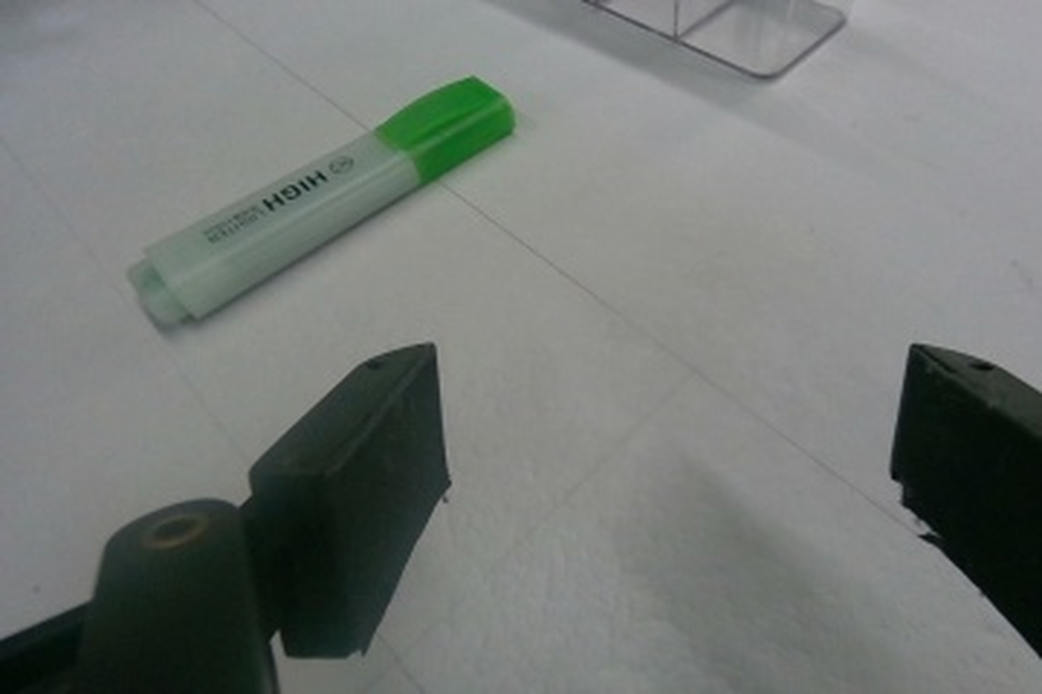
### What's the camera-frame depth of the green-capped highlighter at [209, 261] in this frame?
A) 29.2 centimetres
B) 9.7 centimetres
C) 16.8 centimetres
C)

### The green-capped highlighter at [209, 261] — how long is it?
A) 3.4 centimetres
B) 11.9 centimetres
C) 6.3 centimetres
B)

